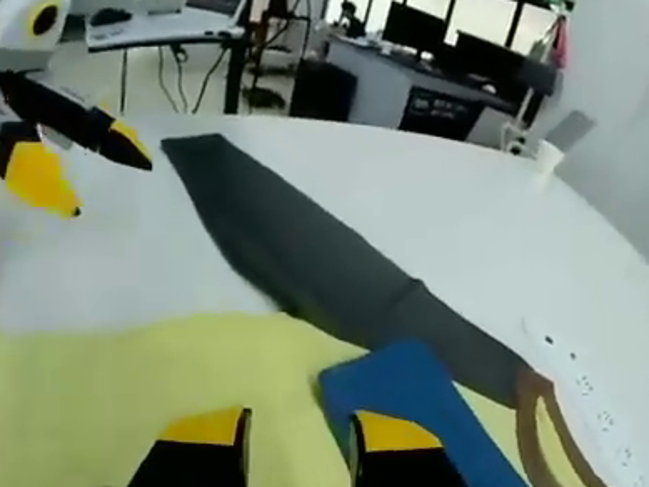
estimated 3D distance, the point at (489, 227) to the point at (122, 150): 41.5 centimeters
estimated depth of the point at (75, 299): 19.7 centimeters
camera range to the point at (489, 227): 42.2 centimeters
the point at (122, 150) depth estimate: 22.9 centimeters
